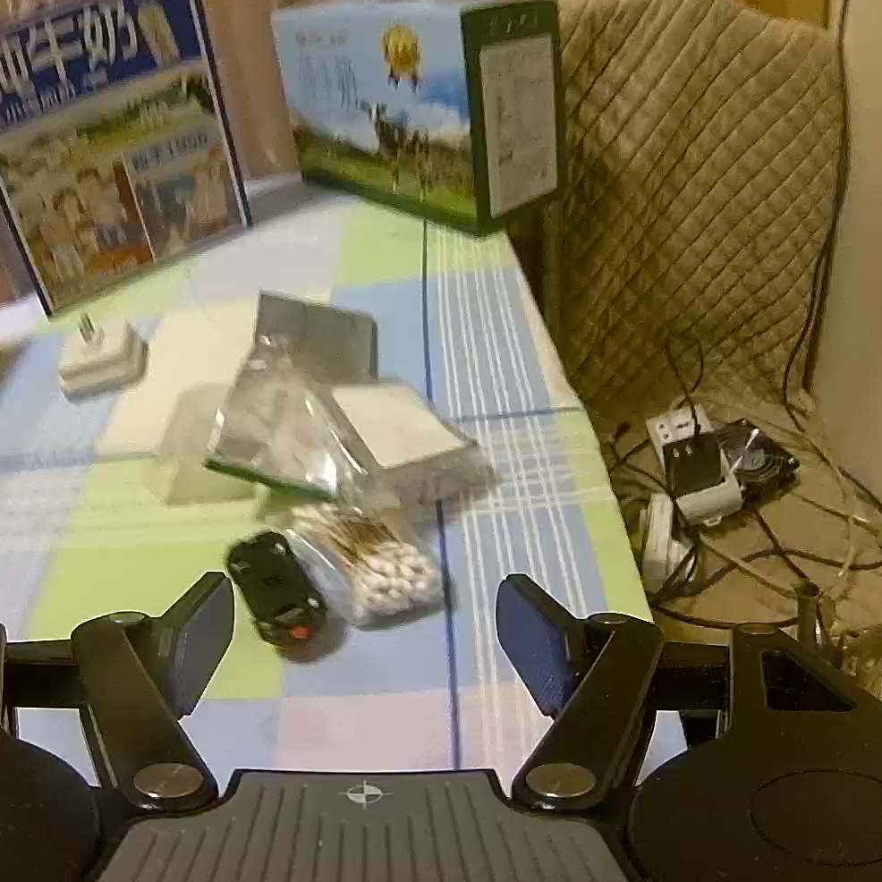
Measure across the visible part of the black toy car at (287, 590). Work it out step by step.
Real size ≈ 3.2 cm
Edge pixels: (249, 610), (310, 579)
Size in pixels = √((310 − 249)² + (610 − 579)²) = 68 px
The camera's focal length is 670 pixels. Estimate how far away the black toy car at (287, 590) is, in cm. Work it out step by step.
Depth = focal length × real size ÷ size in pixels = 670 × 3.2 ÷ 68 = 31.5 cm
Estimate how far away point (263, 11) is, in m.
1.29
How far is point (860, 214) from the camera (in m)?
0.62
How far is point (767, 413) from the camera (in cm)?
77.7
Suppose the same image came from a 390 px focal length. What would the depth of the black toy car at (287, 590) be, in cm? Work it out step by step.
Depth = focal length × real size ÷ size in pixels = 390 × 3.2 ÷ 68 = 18.4 cm
